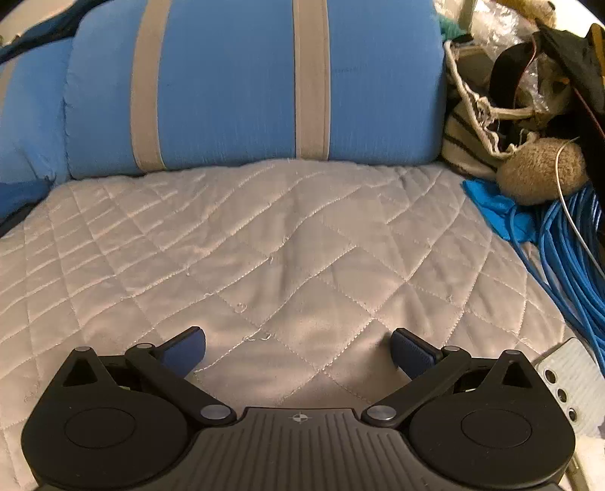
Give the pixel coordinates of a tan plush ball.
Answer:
(537, 169)

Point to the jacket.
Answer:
[18,196]

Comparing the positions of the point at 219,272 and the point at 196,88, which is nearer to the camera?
the point at 219,272

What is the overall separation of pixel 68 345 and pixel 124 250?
0.106 metres

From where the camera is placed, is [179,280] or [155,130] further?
[155,130]

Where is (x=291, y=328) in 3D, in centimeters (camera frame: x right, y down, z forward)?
(-0.4, 3.4, 14.9)

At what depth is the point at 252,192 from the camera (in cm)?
25.7

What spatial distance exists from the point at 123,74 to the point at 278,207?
30.9 cm

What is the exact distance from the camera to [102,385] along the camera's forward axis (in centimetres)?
5.7

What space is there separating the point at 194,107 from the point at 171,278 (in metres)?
0.236

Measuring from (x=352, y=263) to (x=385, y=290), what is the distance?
3.0cm

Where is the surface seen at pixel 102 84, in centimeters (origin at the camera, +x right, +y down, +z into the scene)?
(-27.8, -25.6, 26.4)

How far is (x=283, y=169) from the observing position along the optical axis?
0.281 m

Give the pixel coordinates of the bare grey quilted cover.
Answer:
(264, 245)

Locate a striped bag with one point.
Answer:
(469, 143)

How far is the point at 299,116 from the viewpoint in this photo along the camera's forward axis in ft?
1.004

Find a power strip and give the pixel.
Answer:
[566, 373]

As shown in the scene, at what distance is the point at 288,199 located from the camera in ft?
0.797

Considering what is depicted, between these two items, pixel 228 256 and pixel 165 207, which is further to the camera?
pixel 165 207

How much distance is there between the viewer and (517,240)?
0.222 meters

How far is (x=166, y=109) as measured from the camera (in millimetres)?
296

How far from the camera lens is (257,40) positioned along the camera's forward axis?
259 mm
